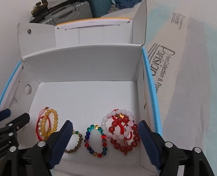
The z-distance from the camera to the white box at <82, 64> is 10.5 inches.
By my estimate, point <159, 26> is 20.9 inches from the camera.
Measured from the camera, the closer of point <128, 175> and point <159, 65> is point <128, 175>.
The estimated depth of point <116, 167> from the camera is 6.8 inches.
When point <167, 82> and point <109, 160> are compared by camera distance, the farther is point <167, 82>.
The estimated depth of point <88, 106> from the camera is 10.7 inches.
As the crow flies, the white box at <82, 64> to point <109, 160> is 9.2 inches.
